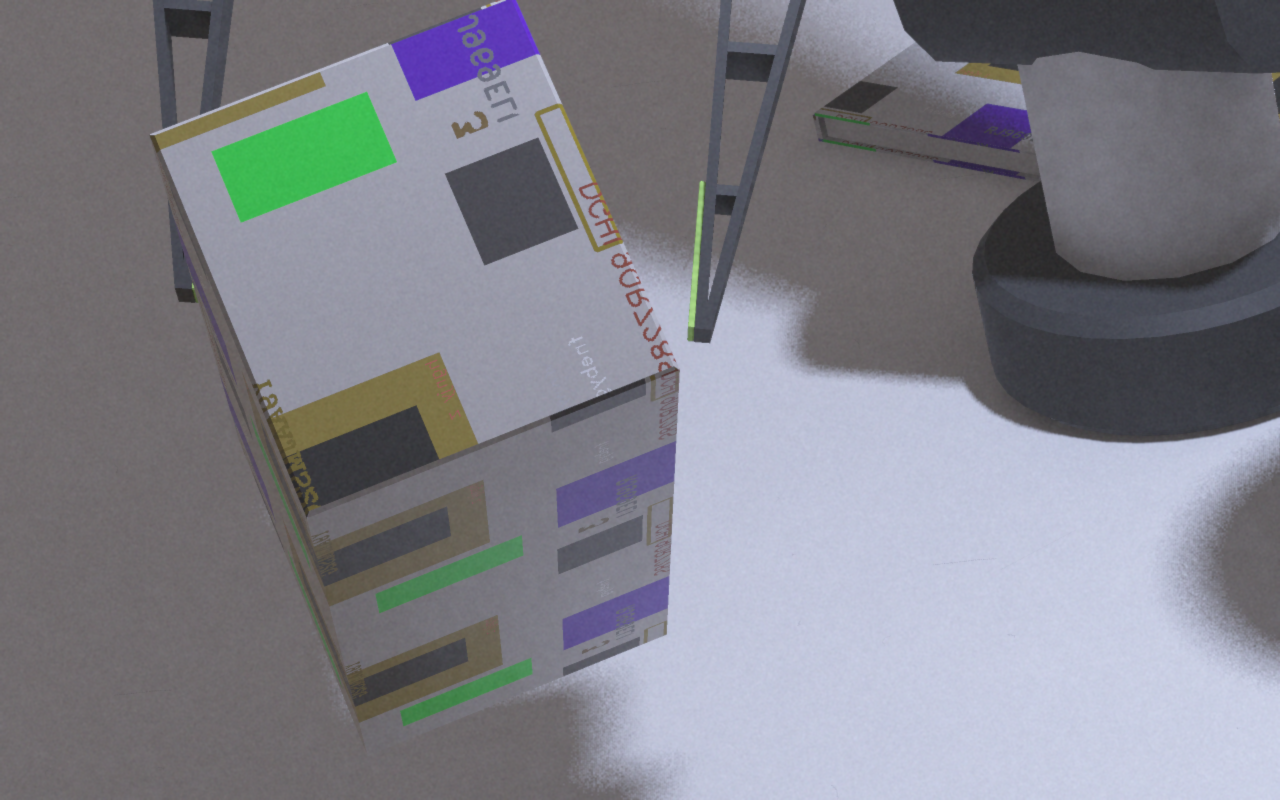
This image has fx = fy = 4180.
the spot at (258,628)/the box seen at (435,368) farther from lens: the spot at (258,628)
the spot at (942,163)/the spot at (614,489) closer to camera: the spot at (614,489)
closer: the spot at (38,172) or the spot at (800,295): the spot at (800,295)
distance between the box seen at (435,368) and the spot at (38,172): 681 mm
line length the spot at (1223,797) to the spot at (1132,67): 203 mm
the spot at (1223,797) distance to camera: 922 mm
